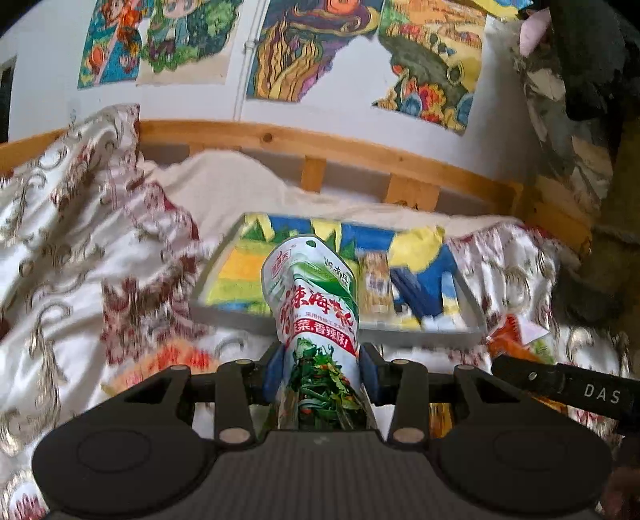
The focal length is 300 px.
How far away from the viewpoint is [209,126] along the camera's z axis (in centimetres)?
54.9

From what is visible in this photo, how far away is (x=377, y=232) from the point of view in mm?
518

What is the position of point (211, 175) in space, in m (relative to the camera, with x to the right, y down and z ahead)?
(-0.215, -0.198, 0.519)

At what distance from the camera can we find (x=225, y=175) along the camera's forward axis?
1.736 ft

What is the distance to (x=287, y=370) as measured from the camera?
13.0 centimetres

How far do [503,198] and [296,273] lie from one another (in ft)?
2.196

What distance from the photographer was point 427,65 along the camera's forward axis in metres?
0.525

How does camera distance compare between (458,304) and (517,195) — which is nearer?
(458,304)

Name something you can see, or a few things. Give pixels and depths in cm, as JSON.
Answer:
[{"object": "patterned red-and-white satin bedspread", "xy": [80, 248], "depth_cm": 32.9}]

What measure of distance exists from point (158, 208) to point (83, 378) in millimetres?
321

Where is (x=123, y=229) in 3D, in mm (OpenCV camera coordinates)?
(-299, -72, 368)

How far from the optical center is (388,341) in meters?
0.323

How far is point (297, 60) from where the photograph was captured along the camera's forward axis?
53.2 centimetres

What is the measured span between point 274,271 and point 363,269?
23.8cm

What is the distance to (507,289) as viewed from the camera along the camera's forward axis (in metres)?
0.415

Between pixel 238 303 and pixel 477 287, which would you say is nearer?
pixel 238 303

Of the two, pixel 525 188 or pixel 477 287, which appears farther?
pixel 525 188
